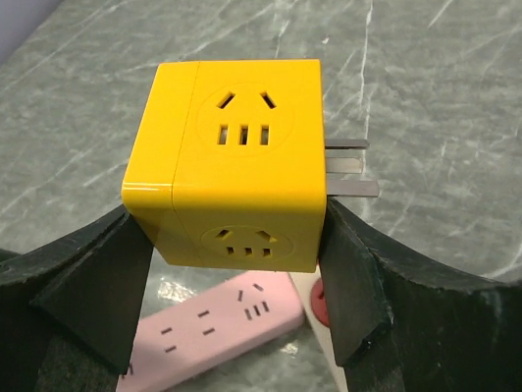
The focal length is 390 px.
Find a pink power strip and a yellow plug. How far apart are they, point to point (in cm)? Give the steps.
Pink power strip: at (206, 330), depth ~ 25.9 cm
Yellow plug: at (224, 183), depth ~ 10.8 cm
Offset in the image plane ~ 11.3 cm
Depth offset = 25.9 - 10.8 = 15.1 cm
Straight-line distance = sqrt(offset in the image plane**2 + depth offset**2) = sqrt(11.3**2 + 15.1**2) = 18.9 cm
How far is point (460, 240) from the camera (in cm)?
27.9
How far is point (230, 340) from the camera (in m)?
0.25
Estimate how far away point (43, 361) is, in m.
0.07
